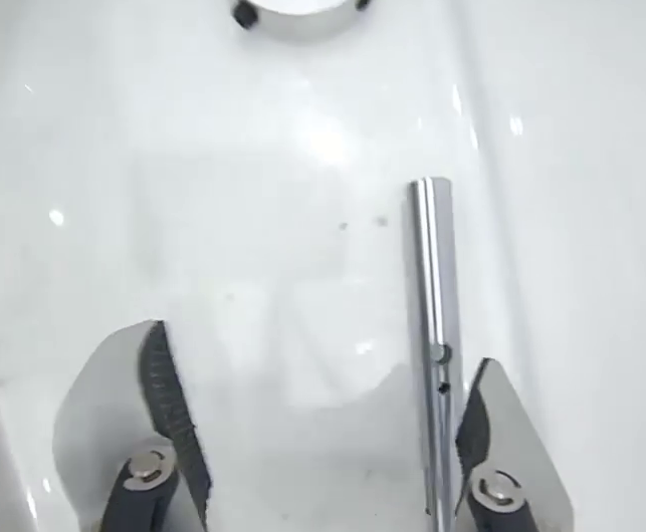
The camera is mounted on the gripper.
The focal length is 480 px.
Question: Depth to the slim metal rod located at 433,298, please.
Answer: 5.9 inches

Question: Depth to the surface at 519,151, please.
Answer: 6.3 inches

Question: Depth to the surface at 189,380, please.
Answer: 6.0 inches

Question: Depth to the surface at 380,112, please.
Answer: 6.4 inches

